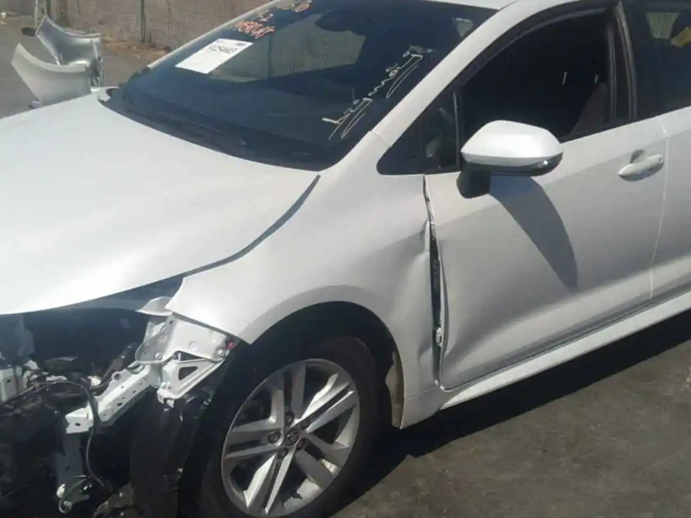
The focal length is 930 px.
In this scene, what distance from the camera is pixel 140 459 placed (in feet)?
8.80

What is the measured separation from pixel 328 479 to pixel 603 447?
1.23 metres

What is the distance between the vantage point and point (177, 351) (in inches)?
104

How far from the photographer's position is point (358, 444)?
10.4 ft

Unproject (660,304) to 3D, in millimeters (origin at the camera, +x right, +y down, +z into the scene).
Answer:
(1408, 201, 4144)

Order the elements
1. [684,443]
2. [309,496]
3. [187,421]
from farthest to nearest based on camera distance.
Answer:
[684,443] > [309,496] > [187,421]

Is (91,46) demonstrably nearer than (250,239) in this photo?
No

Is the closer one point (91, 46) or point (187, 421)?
point (187, 421)

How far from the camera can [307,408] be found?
3004 millimetres

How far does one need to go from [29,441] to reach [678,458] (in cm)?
246

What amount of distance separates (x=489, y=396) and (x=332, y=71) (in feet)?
5.14

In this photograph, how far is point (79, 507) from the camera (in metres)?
2.72

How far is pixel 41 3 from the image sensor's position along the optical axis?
55.6 ft

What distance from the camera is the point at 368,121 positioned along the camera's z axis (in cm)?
316

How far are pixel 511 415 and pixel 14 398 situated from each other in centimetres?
213

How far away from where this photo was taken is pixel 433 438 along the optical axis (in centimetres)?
375

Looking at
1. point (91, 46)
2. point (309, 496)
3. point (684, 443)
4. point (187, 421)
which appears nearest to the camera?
point (187, 421)

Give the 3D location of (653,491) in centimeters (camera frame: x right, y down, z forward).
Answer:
(114, 86, 346)

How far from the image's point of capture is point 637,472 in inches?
141

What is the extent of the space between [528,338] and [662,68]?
134 cm

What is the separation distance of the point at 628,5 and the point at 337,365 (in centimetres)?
205

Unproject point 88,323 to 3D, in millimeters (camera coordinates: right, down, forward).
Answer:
(-770, 193, 2796)

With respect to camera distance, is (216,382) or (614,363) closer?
(216,382)
